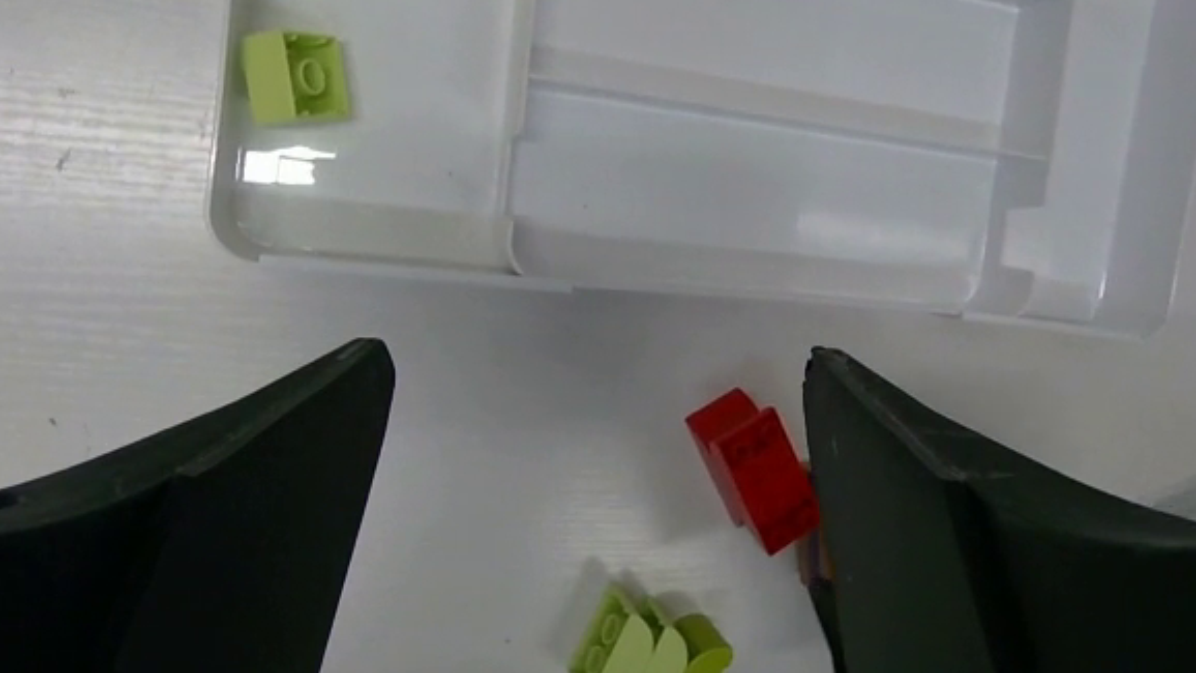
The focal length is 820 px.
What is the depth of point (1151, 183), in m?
0.441
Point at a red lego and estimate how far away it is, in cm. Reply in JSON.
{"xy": [766, 489], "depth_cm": 36.4}
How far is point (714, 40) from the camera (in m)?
0.370
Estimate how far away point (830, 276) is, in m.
0.402
